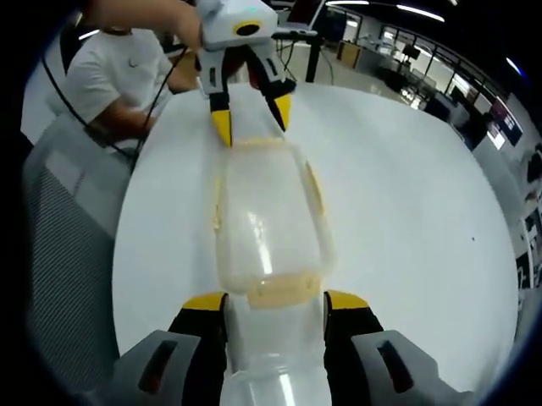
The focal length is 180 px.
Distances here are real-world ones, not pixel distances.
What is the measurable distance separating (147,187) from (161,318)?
0.541ft

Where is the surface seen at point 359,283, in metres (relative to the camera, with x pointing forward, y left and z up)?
(0.155, -0.087, -0.077)

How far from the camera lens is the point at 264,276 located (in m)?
0.157

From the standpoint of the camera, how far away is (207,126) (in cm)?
26.3

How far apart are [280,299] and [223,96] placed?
224 millimetres

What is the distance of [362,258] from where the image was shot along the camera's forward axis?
16.9cm

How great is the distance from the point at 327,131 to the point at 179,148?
23.8cm

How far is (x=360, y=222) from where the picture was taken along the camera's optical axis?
0.623 feet

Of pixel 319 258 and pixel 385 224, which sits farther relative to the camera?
pixel 385 224

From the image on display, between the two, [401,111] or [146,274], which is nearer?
[146,274]

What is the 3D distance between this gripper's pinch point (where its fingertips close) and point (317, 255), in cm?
5.3

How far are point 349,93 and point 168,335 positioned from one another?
56.7 cm

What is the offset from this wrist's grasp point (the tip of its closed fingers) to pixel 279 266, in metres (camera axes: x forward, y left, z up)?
(0.034, 0.006, 0.000)

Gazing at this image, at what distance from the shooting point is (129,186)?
196 millimetres

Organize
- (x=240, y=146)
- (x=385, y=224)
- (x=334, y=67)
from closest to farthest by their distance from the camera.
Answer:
(x=385, y=224)
(x=240, y=146)
(x=334, y=67)

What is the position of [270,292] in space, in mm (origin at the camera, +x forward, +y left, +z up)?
(149, 2, -76)

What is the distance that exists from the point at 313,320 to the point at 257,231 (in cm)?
10.4

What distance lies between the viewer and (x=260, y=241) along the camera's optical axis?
0.173m

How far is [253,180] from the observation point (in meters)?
0.210

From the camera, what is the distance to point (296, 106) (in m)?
0.311

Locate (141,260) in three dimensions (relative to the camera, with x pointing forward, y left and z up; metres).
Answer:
(0.151, 0.143, -0.057)

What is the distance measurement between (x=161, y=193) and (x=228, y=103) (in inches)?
5.41

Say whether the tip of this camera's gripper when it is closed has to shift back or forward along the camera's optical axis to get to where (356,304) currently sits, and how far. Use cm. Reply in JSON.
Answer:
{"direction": "back", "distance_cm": 4.7}

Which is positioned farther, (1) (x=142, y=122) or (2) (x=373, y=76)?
(2) (x=373, y=76)

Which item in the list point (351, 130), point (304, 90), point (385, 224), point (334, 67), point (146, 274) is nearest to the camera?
point (146, 274)

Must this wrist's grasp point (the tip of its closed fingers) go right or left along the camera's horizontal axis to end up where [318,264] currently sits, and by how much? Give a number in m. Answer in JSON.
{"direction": "right", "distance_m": 0.033}

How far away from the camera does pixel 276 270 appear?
0.160m
